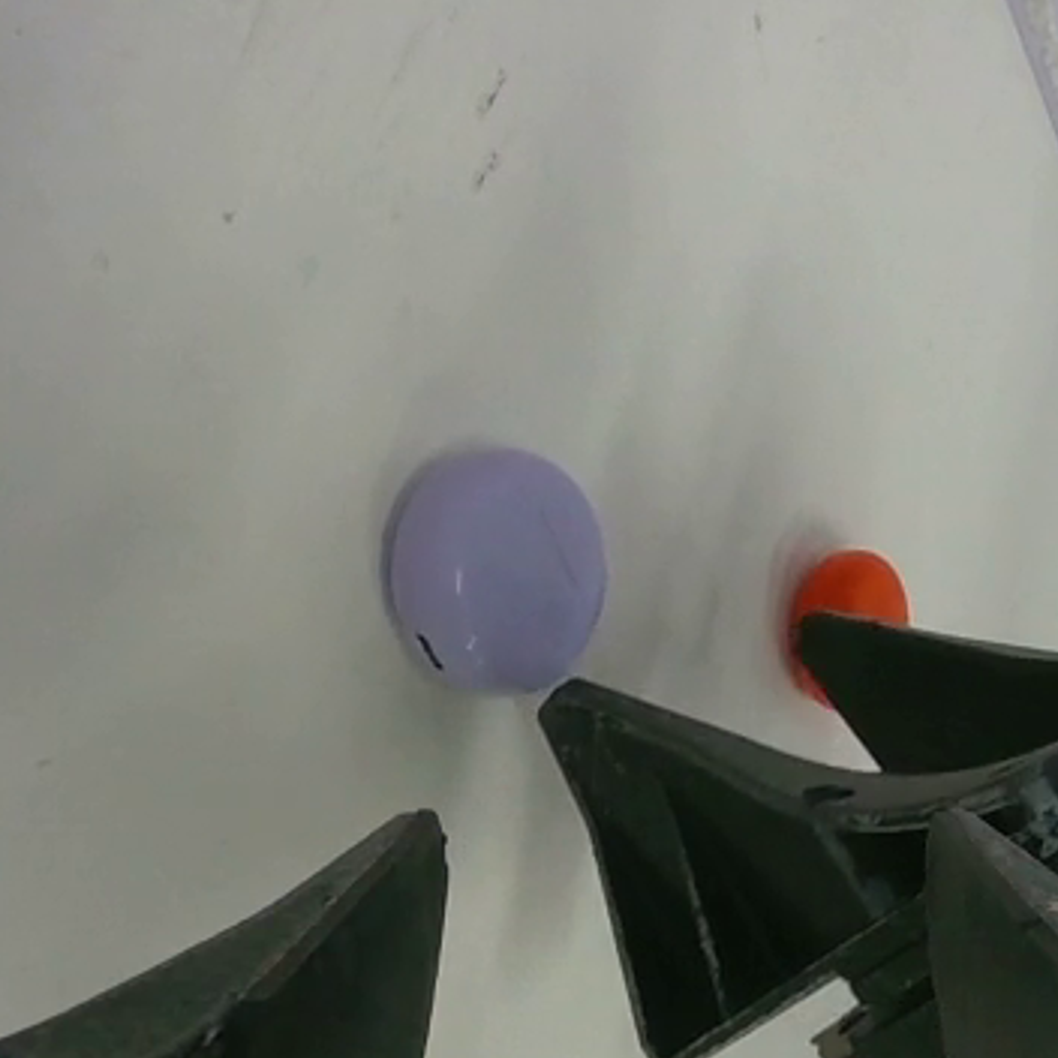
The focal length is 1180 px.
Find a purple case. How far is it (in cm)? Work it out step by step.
Location: (494, 569)
Edges: (495, 446), (495, 692)
Size in the image = 692 − 446 = 246 px
True size ≈ 5.0 cm
Depth = focal length × true size / size in the image = 1180 × 5.0 / 246 = 24.0 cm
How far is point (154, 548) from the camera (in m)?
0.187
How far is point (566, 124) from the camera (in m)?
0.258
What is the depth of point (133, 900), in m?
0.187
